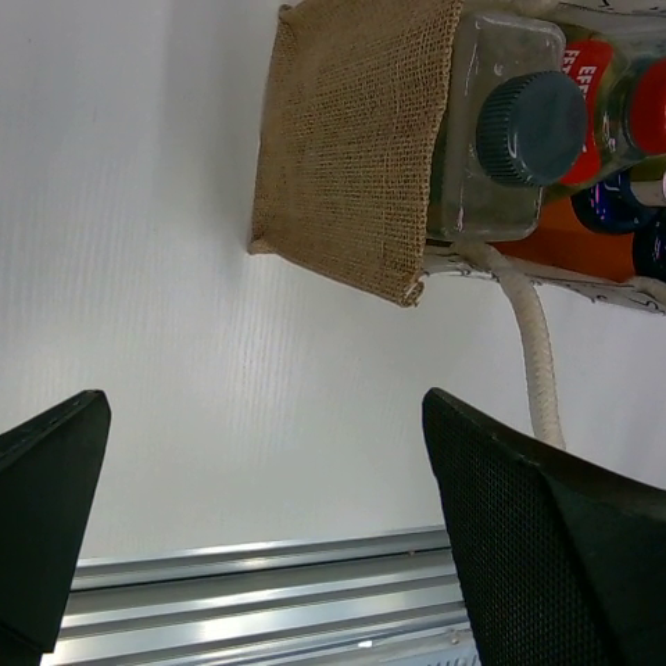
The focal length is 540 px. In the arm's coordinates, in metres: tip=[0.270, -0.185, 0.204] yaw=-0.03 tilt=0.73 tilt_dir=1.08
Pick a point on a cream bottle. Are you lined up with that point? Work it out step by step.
Cream bottle: pixel (530, 128)
Where the gripper would land if lowered straight down: (148, 299)
Gap right in the picture ≈ 0.093 m
Gap up in the picture ≈ 0.076 m
Picture right, in the arm's axes = (cos(yaw), sin(yaw)) = (cos(-0.03), sin(-0.03)) = (1.000, -0.030)
Picture up, in the arm's axes = (-sin(yaw), cos(yaw)) = (0.030, 1.000)
Move = gap right * picture right + gap up * picture up = 0.093 * (1.000, -0.030) + 0.076 * (0.030, 1.000) = (0.095, 0.073) m
New position = tip + move = (0.270, -0.185) + (0.095, 0.073) = (0.365, -0.112) m
Distance to move = sqrt(0.095^2 + 0.073^2) = 0.120 m
Lined up (within 0.02 m)? 0.120 >= 0.02, so no
